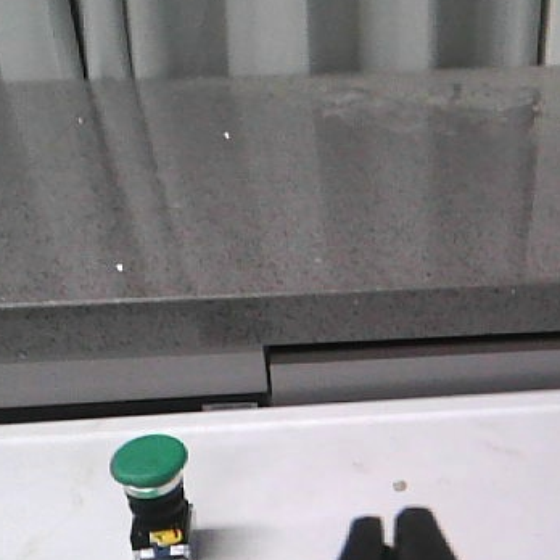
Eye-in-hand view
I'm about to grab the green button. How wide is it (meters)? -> 0.037 m
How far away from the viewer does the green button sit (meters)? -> 0.405 m
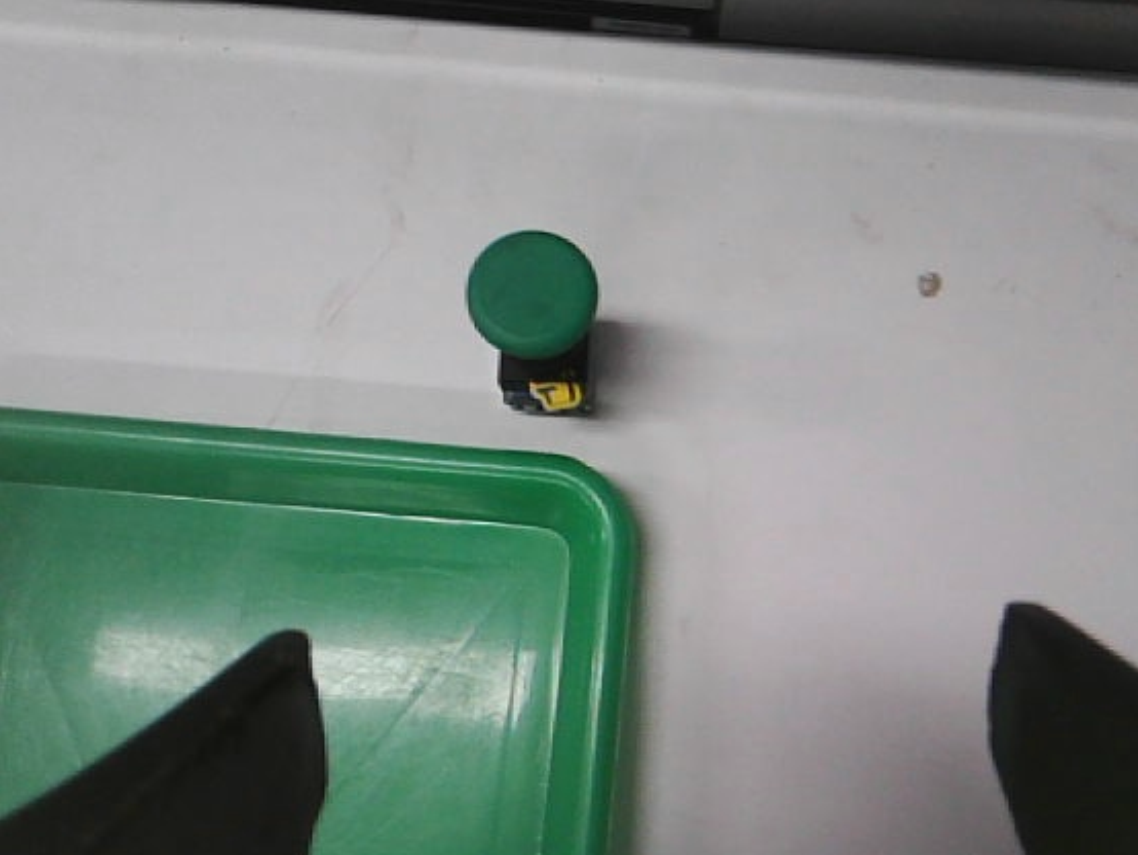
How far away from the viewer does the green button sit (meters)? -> 0.290 m
